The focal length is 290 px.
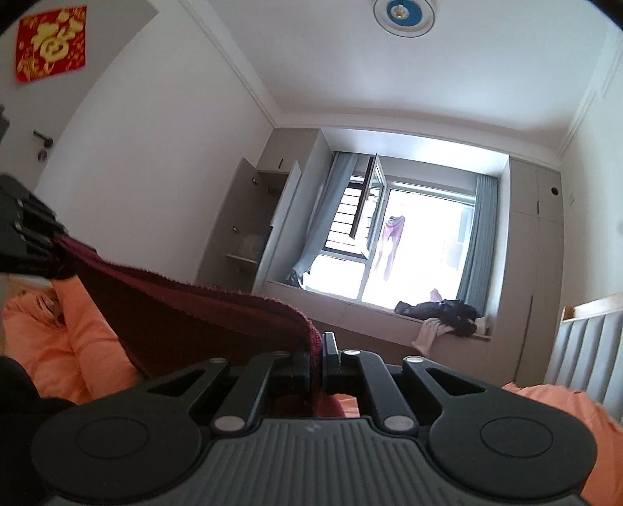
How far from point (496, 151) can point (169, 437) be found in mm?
2724

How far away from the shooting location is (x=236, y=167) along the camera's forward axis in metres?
2.441

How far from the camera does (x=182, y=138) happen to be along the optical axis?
1.822 m

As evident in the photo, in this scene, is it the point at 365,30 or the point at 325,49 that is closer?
the point at 365,30

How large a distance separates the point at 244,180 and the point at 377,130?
132.0 cm

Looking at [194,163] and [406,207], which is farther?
[406,207]

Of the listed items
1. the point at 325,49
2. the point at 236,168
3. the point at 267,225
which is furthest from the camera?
the point at 267,225

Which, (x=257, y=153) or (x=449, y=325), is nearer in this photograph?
(x=449, y=325)

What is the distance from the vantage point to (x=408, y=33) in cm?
135.7

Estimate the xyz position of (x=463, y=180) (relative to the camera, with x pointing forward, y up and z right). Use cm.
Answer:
(255.0, 91.6, 148.3)

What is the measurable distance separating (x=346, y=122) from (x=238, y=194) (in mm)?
1240

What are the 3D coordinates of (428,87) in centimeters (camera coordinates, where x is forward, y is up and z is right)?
(187.0, 148.6, 91.0)

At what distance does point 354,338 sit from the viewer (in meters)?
2.494

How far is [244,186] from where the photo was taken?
2587mm

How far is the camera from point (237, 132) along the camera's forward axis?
2.321 metres

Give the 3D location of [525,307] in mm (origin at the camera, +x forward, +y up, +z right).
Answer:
(1667, -262, 1497)

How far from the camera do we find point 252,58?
78.66 inches

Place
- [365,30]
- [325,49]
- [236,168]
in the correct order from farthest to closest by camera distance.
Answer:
[236,168] > [325,49] > [365,30]

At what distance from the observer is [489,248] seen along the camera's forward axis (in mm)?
2242

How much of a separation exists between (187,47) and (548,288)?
3.202 m

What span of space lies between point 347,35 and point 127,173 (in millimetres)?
1810

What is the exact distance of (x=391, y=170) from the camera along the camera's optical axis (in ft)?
9.281

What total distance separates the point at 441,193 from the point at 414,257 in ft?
2.407
